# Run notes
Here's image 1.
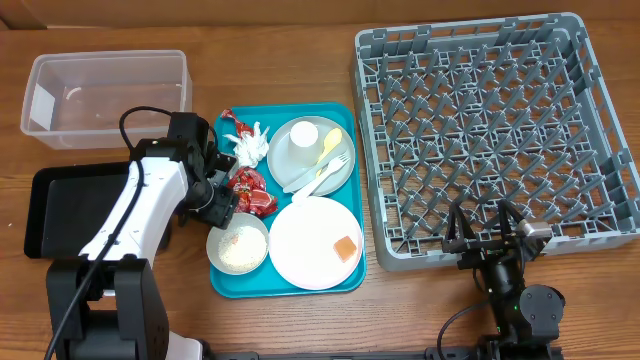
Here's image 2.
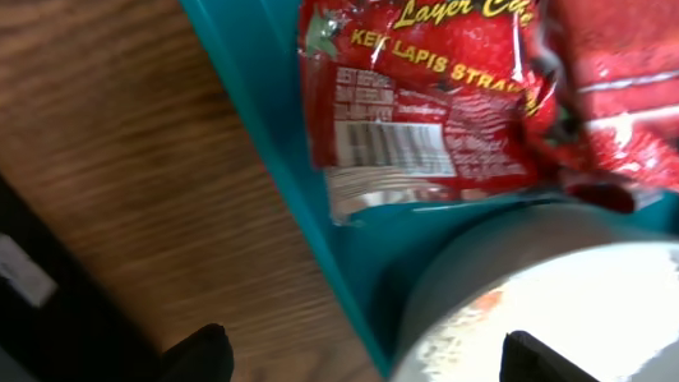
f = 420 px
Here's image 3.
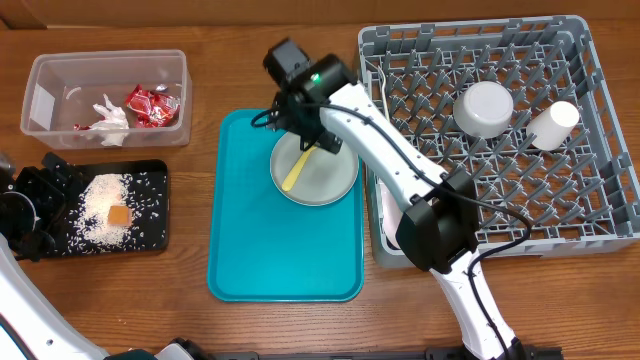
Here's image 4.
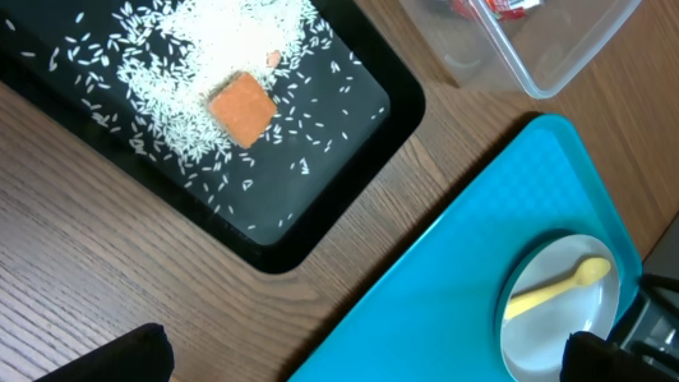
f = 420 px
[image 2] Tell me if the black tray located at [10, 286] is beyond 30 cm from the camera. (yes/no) no
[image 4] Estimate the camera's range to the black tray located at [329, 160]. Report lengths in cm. about 34.4 cm
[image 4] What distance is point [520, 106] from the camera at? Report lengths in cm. about 40.7 cm
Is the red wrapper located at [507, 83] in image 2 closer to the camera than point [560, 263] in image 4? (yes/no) yes
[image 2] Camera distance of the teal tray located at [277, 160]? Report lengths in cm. about 11.9 cm
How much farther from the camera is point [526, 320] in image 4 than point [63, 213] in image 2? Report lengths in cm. 30.1 cm
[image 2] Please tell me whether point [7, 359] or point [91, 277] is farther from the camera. point [91, 277]
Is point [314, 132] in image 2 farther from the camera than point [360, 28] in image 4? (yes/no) no
